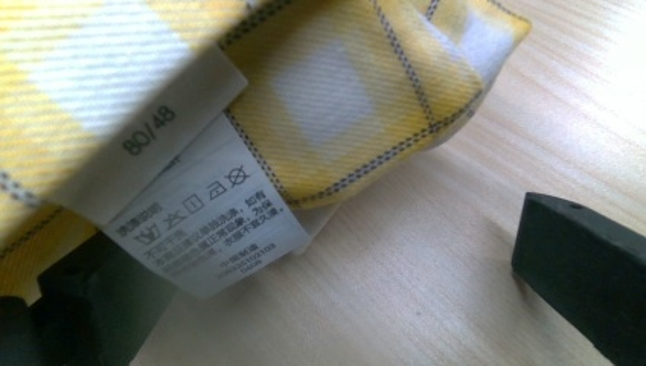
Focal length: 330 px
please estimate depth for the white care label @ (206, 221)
71 mm.
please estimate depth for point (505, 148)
129 mm.
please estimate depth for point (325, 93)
69 mm.
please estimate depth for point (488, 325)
103 mm.
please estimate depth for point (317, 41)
66 mm.
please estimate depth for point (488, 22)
76 mm.
